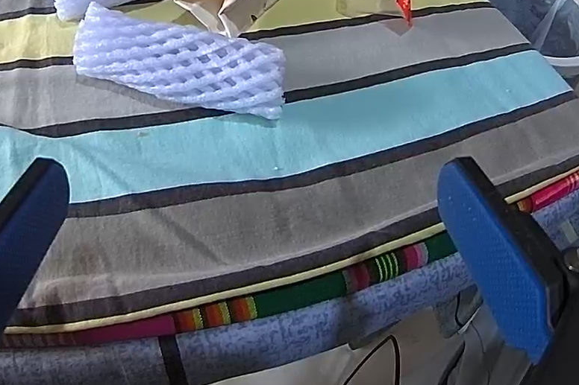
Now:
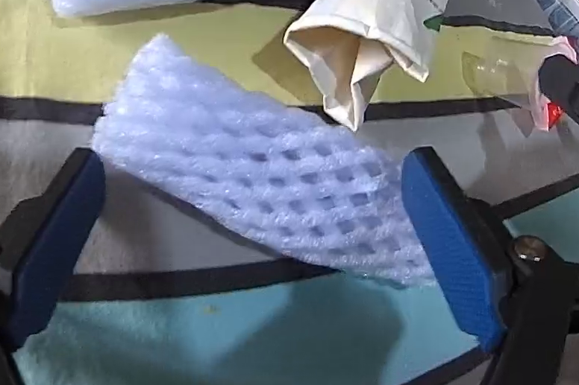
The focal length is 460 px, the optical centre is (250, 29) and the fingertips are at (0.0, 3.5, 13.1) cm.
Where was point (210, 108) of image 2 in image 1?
[115, 26]
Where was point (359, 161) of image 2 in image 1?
[198, 37]
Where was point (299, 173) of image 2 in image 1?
[167, 49]
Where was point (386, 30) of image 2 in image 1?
out of view
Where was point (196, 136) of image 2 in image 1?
[110, 40]
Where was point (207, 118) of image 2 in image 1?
[114, 31]
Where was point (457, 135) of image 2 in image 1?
[326, 40]
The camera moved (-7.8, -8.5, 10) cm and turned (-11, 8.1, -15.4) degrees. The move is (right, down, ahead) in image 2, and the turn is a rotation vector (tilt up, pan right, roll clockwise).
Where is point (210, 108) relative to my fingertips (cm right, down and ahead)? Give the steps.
In image 1: (115, 26)
Lens distortion: small
Corrected for the turn = (115, 26) rotated by (11, -8.1, 15.4) degrees = (55, -114)
Shift in y = -114 - 108 = -222 px
Pixels from centre = -114 - 29 = -143 px
Depth = (focal length * move down - pixels from centre * move ahead) / shift = (460 * (-8.5) - (-143) * 10) / (-222) = (-3910 - (-1430)) / (-222) = -2480 / (-222) = 11.2 cm
Right of the camera = (x - centre x) * depth / focal length = (210 - 250) * 11.2 / 460 = -1.0 cm
Down from the camera = (y - centre y) * depth / focal length = (108 - 29) * 11.2 / 460 = 1.9 cm
Offset = (right, down, depth) - fingertips = (-1.0, 1.9, 11.2) - (0.0, 3.5, 13.1) = (-1.0, -1.6, -1.9) cm
Between the fingers? no
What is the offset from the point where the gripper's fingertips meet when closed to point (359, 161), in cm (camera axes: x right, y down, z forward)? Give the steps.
In image 1: (198, 37)
Lens distortion: small
Corrected for the turn = (198, 37) rotated by (11, -8.1, 15.4) degrees = (142, -76)
Shift in y = -76 - 161 = -237 px
Pixels from centre = -76 - 29 = -105 px
Depth = (focal length * move down - pixels from centre * move ahead) / shift = (460 * (-8.5) - (-105) * 10) / (-237) = (-3910 - (-1050)) / (-237) = -2860 / (-237) = 12.1 cm
Right of the camera ~ 3.0 cm
Down from the camera ~ 3.7 cm
Offset = (right, down, depth) - fingertips = (3.0, 3.7, 12.1) - (0.0, 3.5, 13.1) = (3.0, 0.2, -1.0) cm
Between the fingers? maybe
